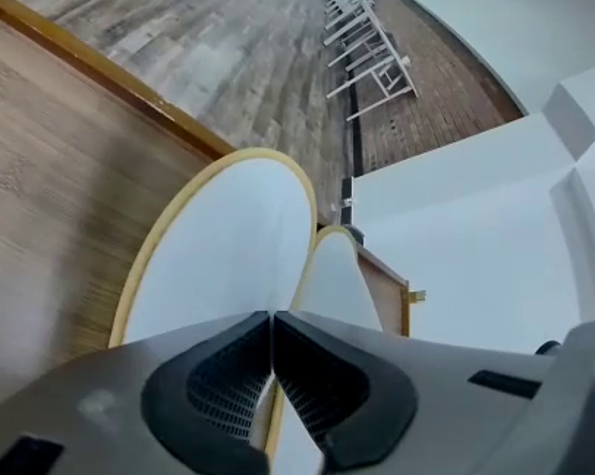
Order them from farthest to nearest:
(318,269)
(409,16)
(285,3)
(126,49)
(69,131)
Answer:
(409,16) → (285,3) → (126,49) → (318,269) → (69,131)

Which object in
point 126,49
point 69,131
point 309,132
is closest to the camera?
point 69,131

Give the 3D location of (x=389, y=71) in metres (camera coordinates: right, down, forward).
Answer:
(0.972, -1.615, 1.805)

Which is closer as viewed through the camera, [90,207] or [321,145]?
[90,207]

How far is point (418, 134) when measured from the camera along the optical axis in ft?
5.39

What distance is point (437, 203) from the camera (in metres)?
1.19

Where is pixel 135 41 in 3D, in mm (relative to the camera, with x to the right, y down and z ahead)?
(-718, -878, 608)

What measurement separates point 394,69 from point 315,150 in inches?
53.78

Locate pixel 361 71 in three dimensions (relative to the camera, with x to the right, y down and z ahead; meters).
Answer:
(0.927, -2.190, 2.476)

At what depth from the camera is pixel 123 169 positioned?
100 millimetres

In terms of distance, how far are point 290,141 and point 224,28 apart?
0.92 metres

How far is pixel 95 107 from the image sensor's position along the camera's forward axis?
85mm

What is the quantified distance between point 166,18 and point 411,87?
6.625ft

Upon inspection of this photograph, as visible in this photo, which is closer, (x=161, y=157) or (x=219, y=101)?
(x=161, y=157)

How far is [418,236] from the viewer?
1.40 metres

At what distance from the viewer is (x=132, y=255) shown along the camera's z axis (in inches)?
3.98

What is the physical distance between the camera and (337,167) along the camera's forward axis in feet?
5.73

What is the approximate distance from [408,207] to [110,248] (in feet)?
4.77

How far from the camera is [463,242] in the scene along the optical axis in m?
1.19

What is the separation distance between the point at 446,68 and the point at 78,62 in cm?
264.9

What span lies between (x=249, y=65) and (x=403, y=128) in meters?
1.40

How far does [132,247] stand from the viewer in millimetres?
102
